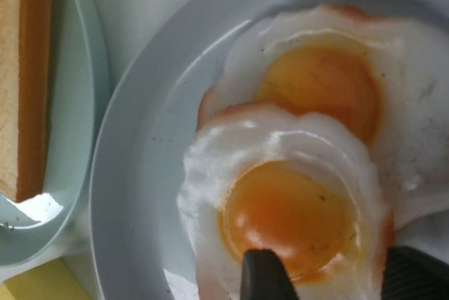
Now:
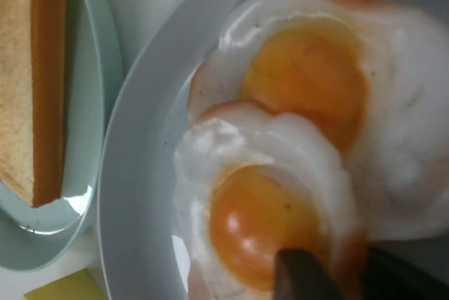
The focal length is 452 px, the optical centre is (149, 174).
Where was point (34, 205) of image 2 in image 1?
[18, 200]
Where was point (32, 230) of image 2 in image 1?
[11, 226]
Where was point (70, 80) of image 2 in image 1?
[54, 79]
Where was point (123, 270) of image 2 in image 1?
[109, 257]
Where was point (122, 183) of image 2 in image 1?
[109, 174]
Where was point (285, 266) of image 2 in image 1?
on the gripper
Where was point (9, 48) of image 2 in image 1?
out of view
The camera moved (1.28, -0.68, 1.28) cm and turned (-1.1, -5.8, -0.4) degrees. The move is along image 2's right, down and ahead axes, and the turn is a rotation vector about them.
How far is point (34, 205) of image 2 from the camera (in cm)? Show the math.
Match in image 1: (18, 200)
Lens distortion: small
With the camera's turn undone = (18, 200) rotated by (1.1, 5.8, 0.4) degrees = (66, 190)
Parallax in x = 66 - 34 = 32 px
Pixels from centre = 66 - 149 = -83 px
Depth = (focal length · move right - pixels from centre · move ahead) / parallax = (452 · 1.28 - (-83) · 1.28) / 32 = (578.56 - (-106.24)) / 32 = 684.8 / 32 = 21.4 cm
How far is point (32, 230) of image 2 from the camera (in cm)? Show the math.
Match in image 1: (11, 226)
Lens distortion: small
With the camera's turn undone = (11, 226) rotated by (1.1, 5.8, 0.4) degrees = (60, 215)
Parallax in x = 60 - 32 = 28 px
Pixels from centre = 60 - 149 = -89 px
Depth = (focal length · move right - pixels from centre · move ahead) / parallax = (452 · 1.28 - (-89) · 1.28) / 28 = (578.56 - (-113.92)) / 28 = 692.48 / 28 = 24.7 cm
